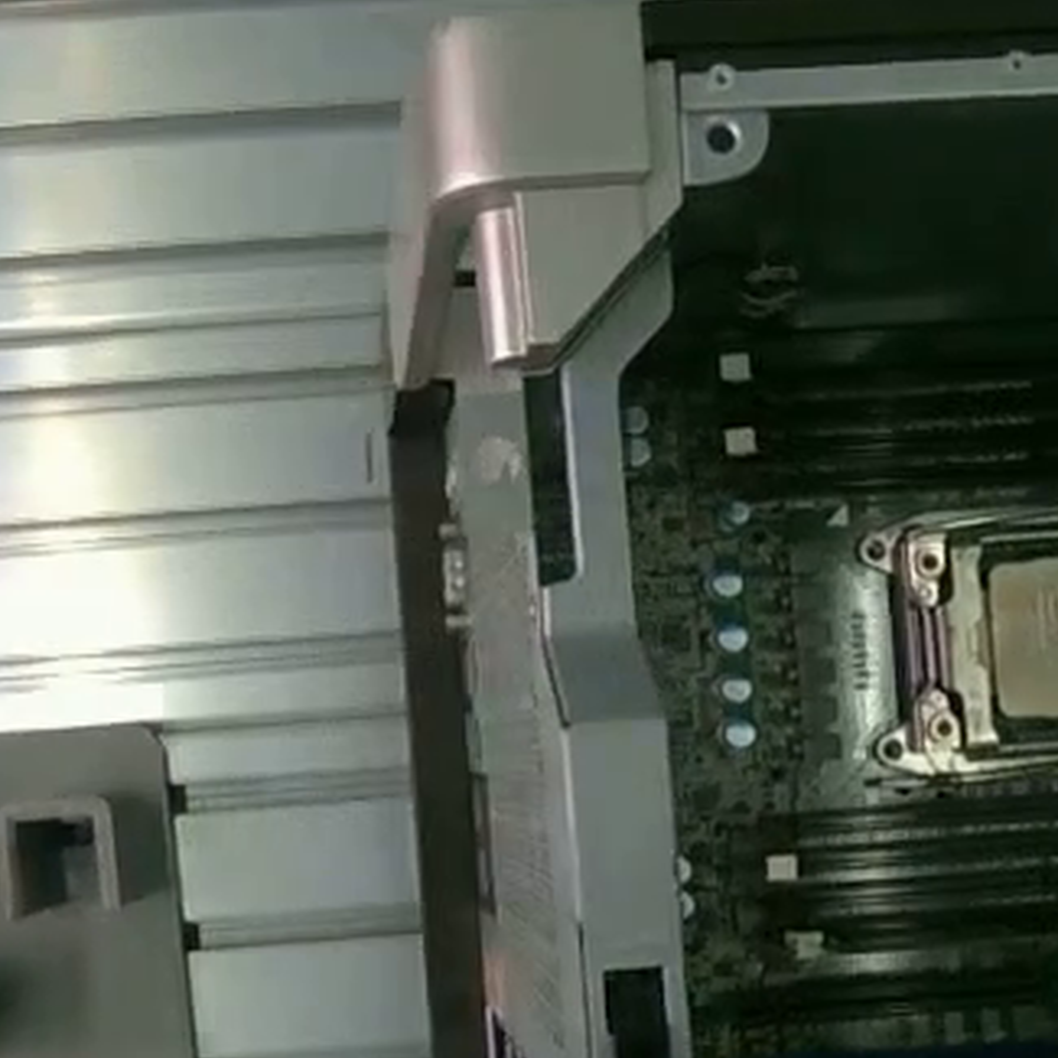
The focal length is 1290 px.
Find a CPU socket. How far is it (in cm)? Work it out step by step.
Position in the image: (1046, 636)
Edges: (1036, 512), (1057, 768)
Apparent size = sqrt((1057 - 1036)^2 + (768 - 512)^2) = 257 px
Physical size: about 7.2 cm
Depth = focal length * physical size / apparent size = 1290 * 7.2 / 257 = 36.1 cm
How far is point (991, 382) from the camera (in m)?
0.36
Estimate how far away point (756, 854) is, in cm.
35.5
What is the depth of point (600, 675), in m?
0.21
